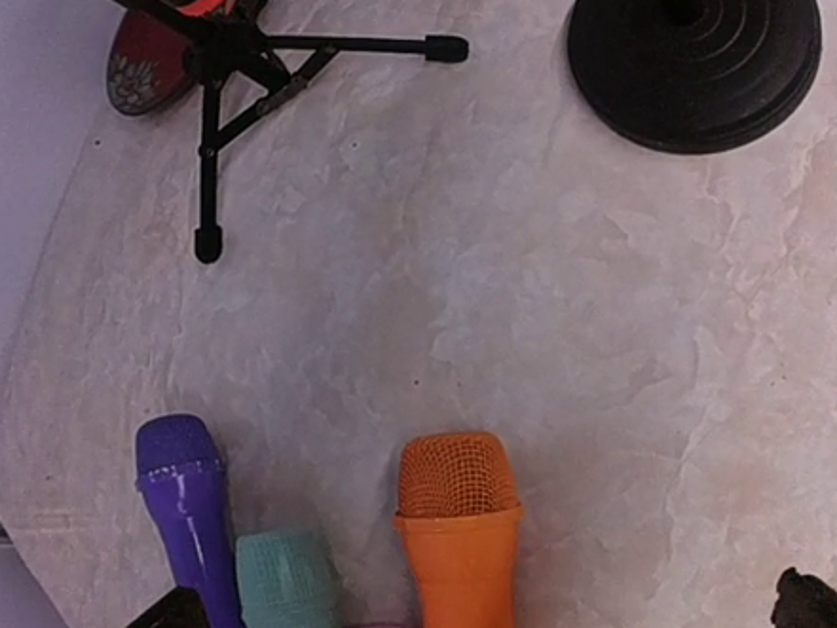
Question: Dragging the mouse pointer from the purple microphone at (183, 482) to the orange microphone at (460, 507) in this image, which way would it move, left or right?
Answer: Right.

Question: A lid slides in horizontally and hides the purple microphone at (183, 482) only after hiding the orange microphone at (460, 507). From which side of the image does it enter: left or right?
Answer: Right.

